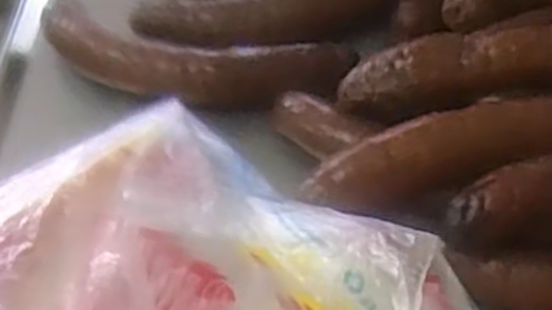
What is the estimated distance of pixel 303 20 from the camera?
0.637m

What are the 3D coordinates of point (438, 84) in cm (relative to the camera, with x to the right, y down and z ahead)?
(9.7, -4.2, 52.0)

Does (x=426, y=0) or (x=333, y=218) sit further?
(x=426, y=0)

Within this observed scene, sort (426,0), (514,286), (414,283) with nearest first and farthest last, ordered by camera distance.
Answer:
(414,283) < (514,286) < (426,0)

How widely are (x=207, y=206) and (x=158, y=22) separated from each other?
0.240 meters

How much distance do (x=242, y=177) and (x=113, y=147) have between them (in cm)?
8.0

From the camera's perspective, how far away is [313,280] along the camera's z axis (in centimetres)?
40.2

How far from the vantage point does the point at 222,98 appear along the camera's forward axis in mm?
605

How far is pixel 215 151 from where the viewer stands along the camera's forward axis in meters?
0.512

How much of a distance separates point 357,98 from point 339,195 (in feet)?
0.266

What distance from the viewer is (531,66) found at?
1.669 ft

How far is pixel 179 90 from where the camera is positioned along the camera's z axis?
601mm

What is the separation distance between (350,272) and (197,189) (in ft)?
0.318

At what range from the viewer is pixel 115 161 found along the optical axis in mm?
477

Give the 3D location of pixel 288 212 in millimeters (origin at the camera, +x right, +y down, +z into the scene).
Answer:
(6, 30, 455)

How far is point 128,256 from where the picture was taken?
42.9cm

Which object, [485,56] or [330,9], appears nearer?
[485,56]

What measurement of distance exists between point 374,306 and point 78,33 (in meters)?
0.343

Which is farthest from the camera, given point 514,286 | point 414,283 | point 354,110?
point 354,110

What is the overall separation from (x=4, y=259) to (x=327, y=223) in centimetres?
16.3

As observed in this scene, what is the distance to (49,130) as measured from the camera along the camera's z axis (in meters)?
0.628

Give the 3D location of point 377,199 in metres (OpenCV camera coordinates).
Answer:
(0.057, 0.025, 0.489)

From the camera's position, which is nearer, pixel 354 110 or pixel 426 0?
pixel 354 110
